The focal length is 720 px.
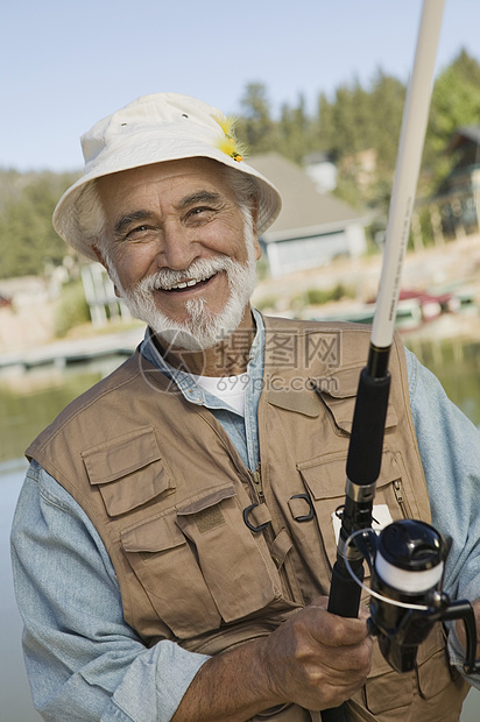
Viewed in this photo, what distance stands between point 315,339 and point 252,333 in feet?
0.58

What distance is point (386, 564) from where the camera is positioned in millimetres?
1006

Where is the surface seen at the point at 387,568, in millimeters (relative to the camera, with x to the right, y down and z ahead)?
(206, 291, 1006)

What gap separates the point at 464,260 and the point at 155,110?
24.7 metres

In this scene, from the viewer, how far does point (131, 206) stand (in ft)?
5.87

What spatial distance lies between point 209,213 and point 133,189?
0.20m

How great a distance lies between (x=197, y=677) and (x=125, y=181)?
118 cm

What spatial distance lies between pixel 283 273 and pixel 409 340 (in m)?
16.5

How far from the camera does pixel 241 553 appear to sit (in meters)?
1.68

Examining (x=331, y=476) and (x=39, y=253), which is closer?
(x=331, y=476)

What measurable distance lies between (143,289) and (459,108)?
43788 millimetres

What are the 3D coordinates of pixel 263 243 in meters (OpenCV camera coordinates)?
(1.02, -5.01, 30.75)

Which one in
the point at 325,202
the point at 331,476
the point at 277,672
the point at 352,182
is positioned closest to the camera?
the point at 277,672

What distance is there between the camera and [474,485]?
5.76 ft

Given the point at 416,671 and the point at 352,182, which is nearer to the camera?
the point at 416,671

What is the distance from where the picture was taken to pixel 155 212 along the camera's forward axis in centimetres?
177

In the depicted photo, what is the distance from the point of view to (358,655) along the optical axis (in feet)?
4.45

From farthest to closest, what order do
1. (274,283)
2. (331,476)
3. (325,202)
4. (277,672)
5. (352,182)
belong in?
(352,182) → (325,202) → (274,283) → (331,476) → (277,672)

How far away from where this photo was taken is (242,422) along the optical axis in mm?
1869

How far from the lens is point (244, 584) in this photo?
5.46 feet

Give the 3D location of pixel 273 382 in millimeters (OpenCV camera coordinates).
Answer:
(87, 56, 1876)

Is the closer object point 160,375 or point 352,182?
point 160,375

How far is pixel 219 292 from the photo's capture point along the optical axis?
1.84m
